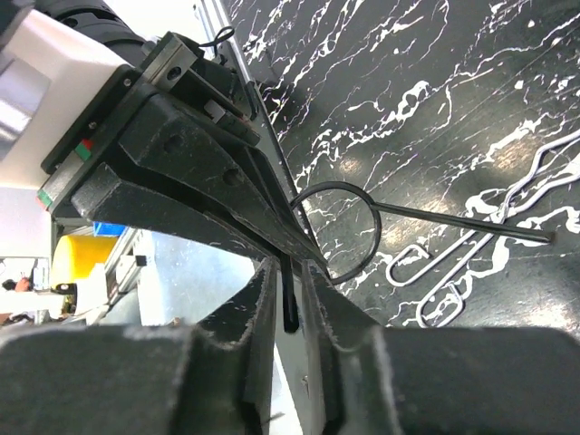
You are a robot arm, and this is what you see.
Lining my fingers up with the dark metal rod at (x=464, y=222) takes a sideways move of 151 millimeters to the right.
The approach depth from the fingertips to the dark metal rod at (x=464, y=222) is about 116 millimeters.
